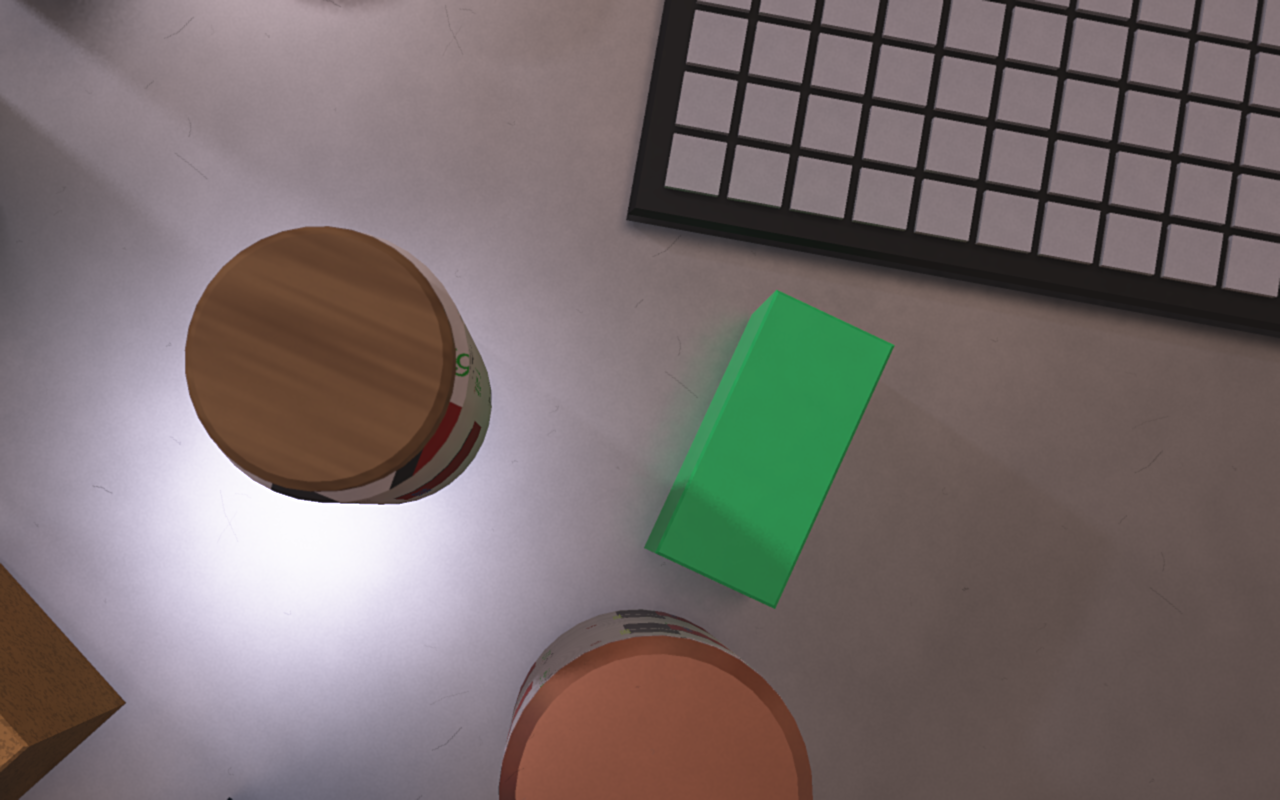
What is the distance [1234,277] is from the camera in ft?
1.61

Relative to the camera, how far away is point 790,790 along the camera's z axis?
1.248 feet

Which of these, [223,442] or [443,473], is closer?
[223,442]

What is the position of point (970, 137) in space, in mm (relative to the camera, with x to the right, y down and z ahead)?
(99, -79, 488)

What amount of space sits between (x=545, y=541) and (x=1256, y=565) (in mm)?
218

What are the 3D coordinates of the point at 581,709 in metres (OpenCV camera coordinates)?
(-0.014, 0.072, 0.379)

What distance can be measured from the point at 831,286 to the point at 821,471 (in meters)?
0.08

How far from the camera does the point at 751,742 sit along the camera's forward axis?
381 mm

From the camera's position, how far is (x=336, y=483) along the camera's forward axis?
343 mm

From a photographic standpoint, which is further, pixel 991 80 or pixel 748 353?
pixel 991 80

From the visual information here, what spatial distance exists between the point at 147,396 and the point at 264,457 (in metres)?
0.16

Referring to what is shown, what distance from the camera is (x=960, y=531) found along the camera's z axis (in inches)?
19.58

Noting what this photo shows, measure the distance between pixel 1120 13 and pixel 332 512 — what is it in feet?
0.92

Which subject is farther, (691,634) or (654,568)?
(654,568)

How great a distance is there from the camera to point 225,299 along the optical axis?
344mm

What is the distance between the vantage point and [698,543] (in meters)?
0.43

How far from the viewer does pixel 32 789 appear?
479mm
